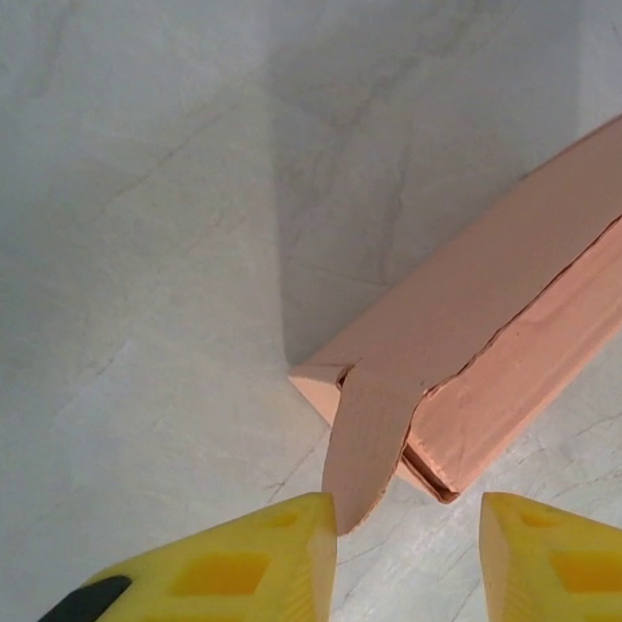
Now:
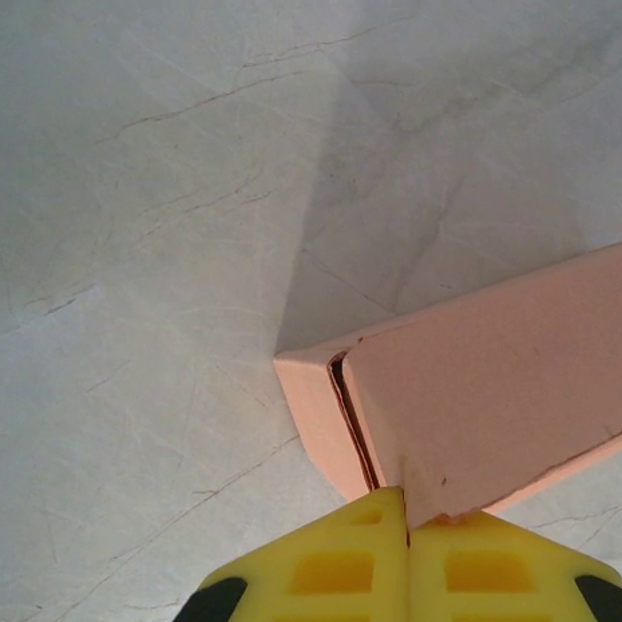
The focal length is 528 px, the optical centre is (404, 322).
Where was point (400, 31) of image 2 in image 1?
[310, 39]
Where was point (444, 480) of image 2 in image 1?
moved
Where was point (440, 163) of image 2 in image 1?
[384, 143]
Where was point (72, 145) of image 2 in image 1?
[71, 231]
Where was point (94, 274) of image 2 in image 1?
[123, 332]
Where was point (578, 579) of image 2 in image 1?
on the gripper
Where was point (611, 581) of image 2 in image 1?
on the gripper
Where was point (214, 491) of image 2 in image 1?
[281, 483]
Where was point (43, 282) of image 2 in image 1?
[85, 352]
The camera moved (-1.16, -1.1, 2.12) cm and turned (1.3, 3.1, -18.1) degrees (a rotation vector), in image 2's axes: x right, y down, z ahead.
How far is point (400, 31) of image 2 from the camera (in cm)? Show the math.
In image 1: (310, 39)
Lens distortion: small
Without the rotation = (310, 39) rotated by (-1.3, -3.1, 18.1) degrees = (373, 33)
Parallax in x = 373 - 400 = -27 px
Pixels from centre = 373 - 404 = -31 px
Depth = (focal length * move right - pixels from centre * move ahead) / parallax = (528 * (-1.16) - (-31) * 2.12) / (-27) = (-612.48 - (-65.72)) / (-27) = -546.76 / (-27) = 20.3 cm
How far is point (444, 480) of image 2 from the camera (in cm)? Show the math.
In image 1: it moved, so can't triangulate
Depth ≈ 8.1 cm
